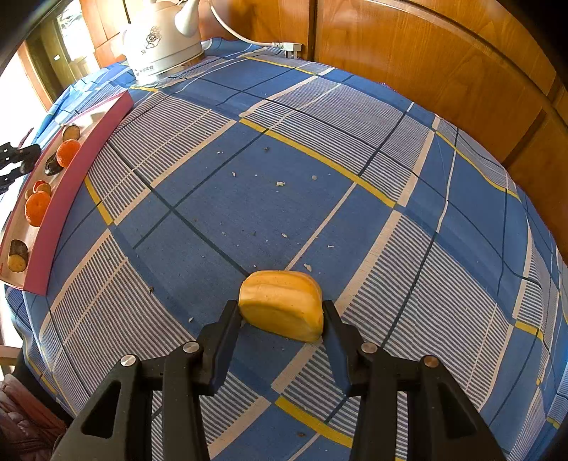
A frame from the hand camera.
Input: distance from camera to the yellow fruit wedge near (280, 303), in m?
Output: It's roughly 0.100 m from the lens.
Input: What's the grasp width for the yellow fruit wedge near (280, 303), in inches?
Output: My estimate is 1.6 in.
